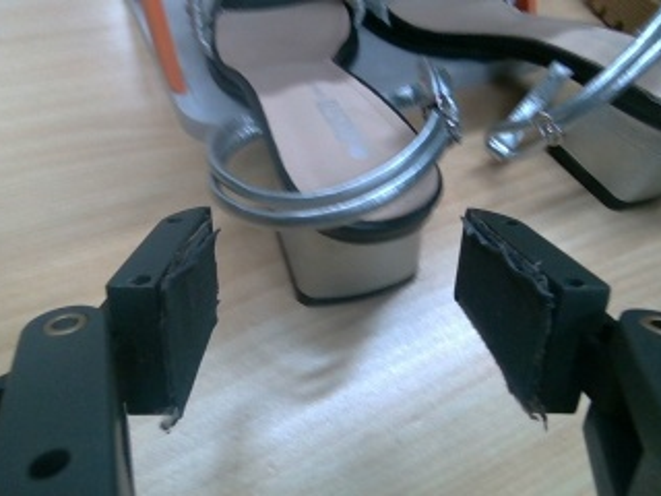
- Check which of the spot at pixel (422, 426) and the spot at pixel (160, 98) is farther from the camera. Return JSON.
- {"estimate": "spot at pixel (160, 98)"}
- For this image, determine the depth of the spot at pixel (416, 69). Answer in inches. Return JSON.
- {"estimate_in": 10.3}
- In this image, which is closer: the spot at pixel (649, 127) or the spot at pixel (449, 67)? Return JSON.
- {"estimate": "spot at pixel (649, 127)"}
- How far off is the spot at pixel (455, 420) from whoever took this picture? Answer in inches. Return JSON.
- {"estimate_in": 6.0}
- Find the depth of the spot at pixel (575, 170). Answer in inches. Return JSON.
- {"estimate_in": 9.0}
